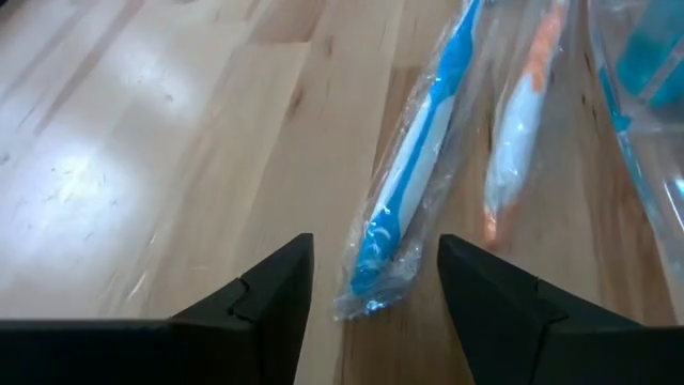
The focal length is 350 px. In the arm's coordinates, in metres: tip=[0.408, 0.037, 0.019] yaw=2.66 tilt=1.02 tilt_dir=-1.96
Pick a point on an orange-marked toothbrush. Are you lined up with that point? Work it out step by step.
Orange-marked toothbrush: pixel (515, 151)
Where the gripper would land if lowered vertically: (376, 255)
Offset right in the picture ≈ 0.049 m
Offset up in the picture ≈ 0.029 m
Picture right, in the arm's axes = (cos(yaw), sin(yaw)) = (cos(2.66), sin(2.66)) = (-0.886, 0.463)
Picture up, in the arm's axes = (-sin(yaw), cos(yaw)) = (-0.463, -0.886)
Move = offset right * picture right + offset up * picture up = 0.049 * (-0.886, 0.463) + 0.029 * (-0.463, -0.886) = (-0.057, -0.003) m
New position = tip + move = (0.408, 0.037) + (-0.057, -0.003) = (0.351, 0.034) m
Length of the move = sqrt((-0.057)^2 + (-0.003)^2) = 0.057 m
Lined up (within 0.02 m)? 0.057 >= 0.02, so no
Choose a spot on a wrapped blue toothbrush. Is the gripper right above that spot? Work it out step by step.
Wrapped blue toothbrush: pixel (401, 193)
Where the gripper would land if lowered vertically: (376, 255)
Offset right in the picture ≈ 0.010 m
Offset up in the picture ≈ 0.019 m
Picture right, in the arm's axes = (cos(yaw), sin(yaw)) = (cos(2.66), sin(2.66)) = (-0.886, 0.463)
Picture up, in the arm's axes = (-sin(yaw), cos(yaw)) = (-0.463, -0.886)
Move = offset right * picture right + offset up * picture up = 0.010 * (-0.886, 0.463) + 0.019 * (-0.463, -0.886) = (-0.018, -0.012) m
New position = tip + move = (0.408, 0.037) + (-0.018, -0.012) = (0.390, 0.025) m
Length of the move = sqrt((-0.018)^2 + (-0.012)^2) = 0.022 m
Lined up (within 0.02 m)? 0.022 >= 0.02, so no
